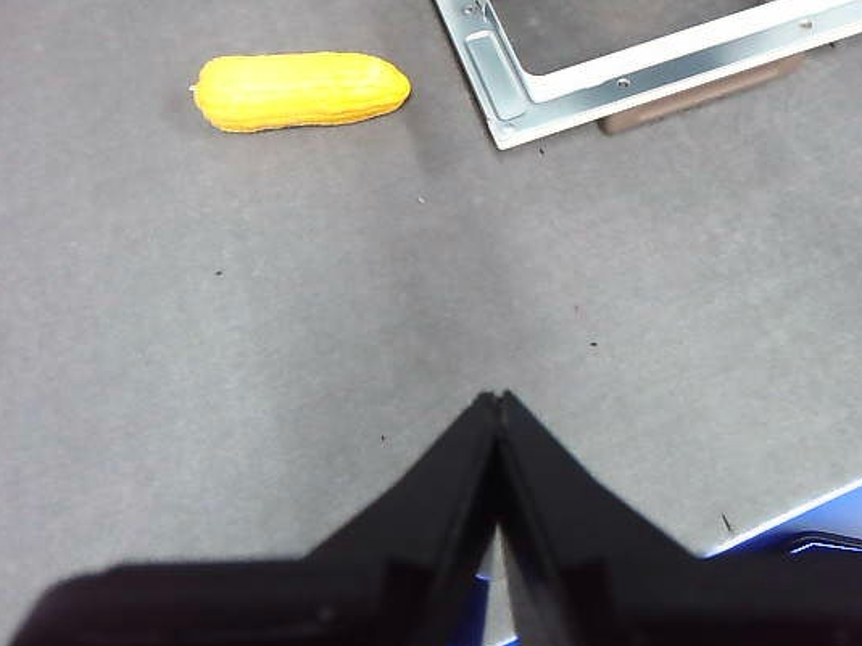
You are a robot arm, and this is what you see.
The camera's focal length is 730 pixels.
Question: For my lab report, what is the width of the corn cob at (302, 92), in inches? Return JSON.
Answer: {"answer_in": 1.8}

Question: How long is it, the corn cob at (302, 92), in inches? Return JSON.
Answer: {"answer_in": 5.5}

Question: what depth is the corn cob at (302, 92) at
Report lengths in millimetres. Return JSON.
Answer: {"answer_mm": 463}

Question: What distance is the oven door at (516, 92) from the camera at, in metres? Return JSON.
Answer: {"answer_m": 0.439}

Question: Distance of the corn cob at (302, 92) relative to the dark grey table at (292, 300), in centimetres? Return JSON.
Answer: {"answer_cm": 13.2}

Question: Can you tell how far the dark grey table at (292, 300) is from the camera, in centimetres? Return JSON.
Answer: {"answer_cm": 44.5}

